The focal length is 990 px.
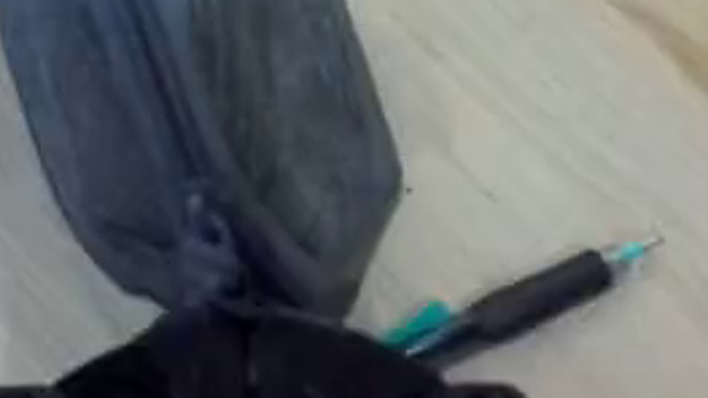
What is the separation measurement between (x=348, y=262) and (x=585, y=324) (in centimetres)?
6.7

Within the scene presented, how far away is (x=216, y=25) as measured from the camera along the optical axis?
17.3cm

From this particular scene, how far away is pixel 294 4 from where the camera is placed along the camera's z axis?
211 mm

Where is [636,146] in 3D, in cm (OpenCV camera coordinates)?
(7.2, -1.3, 26.4)

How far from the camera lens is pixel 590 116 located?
265 mm

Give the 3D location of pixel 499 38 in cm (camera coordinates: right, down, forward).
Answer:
(3.8, -4.2, 26.9)

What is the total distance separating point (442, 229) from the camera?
0.830 ft

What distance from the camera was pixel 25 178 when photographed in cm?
24.8

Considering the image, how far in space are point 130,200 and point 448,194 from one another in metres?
0.087

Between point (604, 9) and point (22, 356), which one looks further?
point (604, 9)

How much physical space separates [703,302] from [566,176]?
0.045 m

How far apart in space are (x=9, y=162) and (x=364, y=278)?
0.097 m

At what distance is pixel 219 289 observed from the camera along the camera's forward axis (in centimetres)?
20.0

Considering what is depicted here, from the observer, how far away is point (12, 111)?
0.832ft

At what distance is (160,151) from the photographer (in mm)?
170

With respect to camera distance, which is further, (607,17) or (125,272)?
(607,17)

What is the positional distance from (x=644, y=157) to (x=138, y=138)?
14.3 centimetres

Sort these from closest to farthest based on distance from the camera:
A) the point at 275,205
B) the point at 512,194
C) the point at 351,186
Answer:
the point at 275,205 → the point at 351,186 → the point at 512,194

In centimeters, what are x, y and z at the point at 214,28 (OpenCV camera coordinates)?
(-2.5, -3.0, 17.2)

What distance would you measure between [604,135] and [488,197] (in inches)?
1.36

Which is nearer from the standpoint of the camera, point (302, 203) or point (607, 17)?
point (302, 203)

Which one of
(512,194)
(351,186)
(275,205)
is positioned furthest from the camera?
(512,194)

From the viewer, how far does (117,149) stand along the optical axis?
0.638 ft
